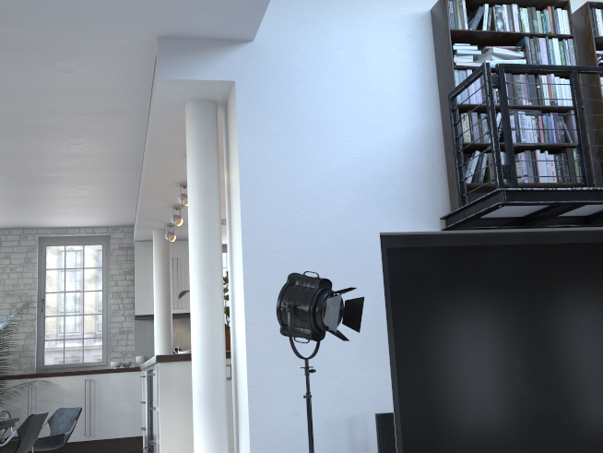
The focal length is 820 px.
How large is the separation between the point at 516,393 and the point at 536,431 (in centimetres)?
29

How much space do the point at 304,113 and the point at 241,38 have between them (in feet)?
2.27

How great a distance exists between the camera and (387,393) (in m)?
5.54

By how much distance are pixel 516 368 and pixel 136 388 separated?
7053 mm

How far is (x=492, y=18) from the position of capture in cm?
599

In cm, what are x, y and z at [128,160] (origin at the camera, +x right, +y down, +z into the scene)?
(-185, -71, 881)

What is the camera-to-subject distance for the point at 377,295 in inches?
222

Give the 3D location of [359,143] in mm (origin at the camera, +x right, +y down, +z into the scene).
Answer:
(414, -596, 5826)

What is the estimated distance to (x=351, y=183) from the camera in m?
5.76

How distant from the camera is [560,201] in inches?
198

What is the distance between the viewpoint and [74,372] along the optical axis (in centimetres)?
1153

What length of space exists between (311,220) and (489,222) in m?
1.31

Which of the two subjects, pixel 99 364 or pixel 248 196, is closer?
pixel 248 196

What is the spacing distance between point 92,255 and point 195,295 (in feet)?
23.4

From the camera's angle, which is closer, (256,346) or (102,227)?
(256,346)

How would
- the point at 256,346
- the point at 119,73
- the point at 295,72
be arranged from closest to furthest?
the point at 256,346 < the point at 295,72 < the point at 119,73

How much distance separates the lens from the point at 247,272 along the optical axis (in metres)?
5.48

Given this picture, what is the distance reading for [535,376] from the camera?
5918mm

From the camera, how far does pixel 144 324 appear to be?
1237 cm

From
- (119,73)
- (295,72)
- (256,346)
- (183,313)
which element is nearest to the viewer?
(256,346)

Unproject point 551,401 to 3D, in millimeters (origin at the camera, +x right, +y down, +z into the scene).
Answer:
(1808, 1262, 5911)

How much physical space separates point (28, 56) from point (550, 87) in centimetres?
381

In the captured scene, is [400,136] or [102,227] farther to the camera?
[102,227]
